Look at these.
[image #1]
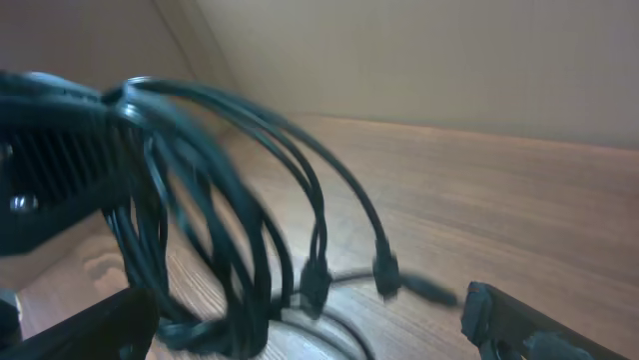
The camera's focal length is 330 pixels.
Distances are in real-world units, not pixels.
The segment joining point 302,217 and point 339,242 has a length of 10.7 centimeters.
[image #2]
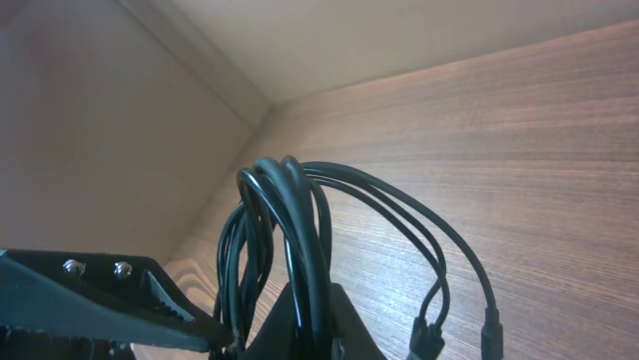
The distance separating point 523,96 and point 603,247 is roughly 24.6 centimeters.
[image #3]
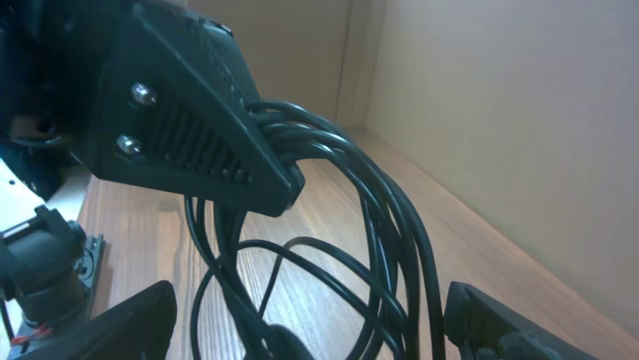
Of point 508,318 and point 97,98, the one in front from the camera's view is point 508,318.
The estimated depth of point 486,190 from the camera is 69.9 centimeters.
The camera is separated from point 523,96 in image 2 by 46.5 centimeters.
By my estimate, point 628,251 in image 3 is 48.6 centimeters from the camera.
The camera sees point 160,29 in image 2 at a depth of 87.9 centimeters.
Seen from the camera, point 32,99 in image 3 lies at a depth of 11.0 centimeters.
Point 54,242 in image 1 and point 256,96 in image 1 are 65.9 centimeters apart.
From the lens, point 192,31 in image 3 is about 11.7 centimeters away.
